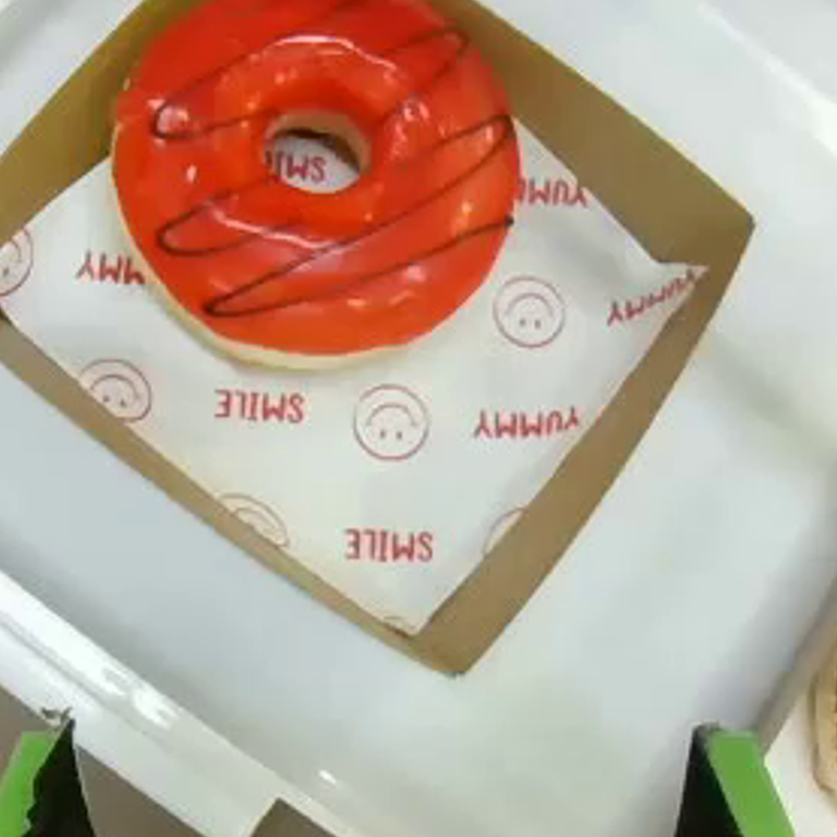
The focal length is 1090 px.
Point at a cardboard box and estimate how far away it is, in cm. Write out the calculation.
Pixel: (666, 200)
Edge pixels: (81, 67), (620, 467)
Span in pixels = √((620 - 81)² + (467 - 67)²) = 671 px
Actual span ≈ 15.2 cm
Depth = focal length × actual span / span in pixels = 1090 × 15.2 / 671 = 24.7 cm
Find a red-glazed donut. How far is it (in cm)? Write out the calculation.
Pixel: (294, 276)
Edge pixels: (144, 253), (493, 79)
Span in pixels = √((493 - 144)² + (253 - 79)²) = 390 px
Actual span ≈ 8.7 cm
Depth = focal length × actual span / span in pixels = 1090 × 8.7 / 390 = 24.3 cm
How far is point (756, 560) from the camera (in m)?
0.26
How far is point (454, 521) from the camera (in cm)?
25.4
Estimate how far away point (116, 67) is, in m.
0.24
